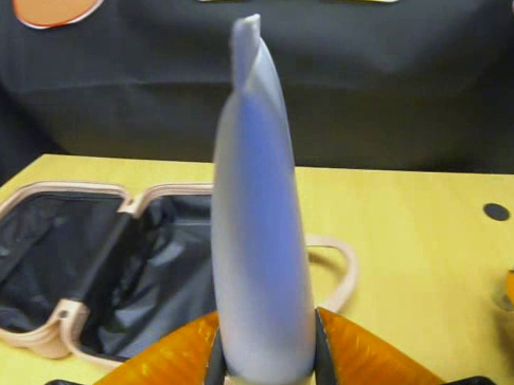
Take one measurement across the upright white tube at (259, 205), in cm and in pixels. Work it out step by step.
Physical size ≈ 2.6 cm
Opposite edges: (211, 212), (298, 201)
Size in the image = √((298 - 211)² + (212 - 201)²) = 88 px
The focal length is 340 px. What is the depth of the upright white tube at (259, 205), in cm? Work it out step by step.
Distance from the camera = focal length · physical size / size in the image = 340 · 2.6 / 88 = 10.0 cm
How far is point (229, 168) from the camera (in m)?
0.10
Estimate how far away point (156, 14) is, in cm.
49.9
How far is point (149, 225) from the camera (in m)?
0.43
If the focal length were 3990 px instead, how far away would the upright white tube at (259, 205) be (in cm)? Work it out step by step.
Distance from the camera = focal length · physical size / size in the image = 3990 · 2.6 / 88 = 117.9 cm
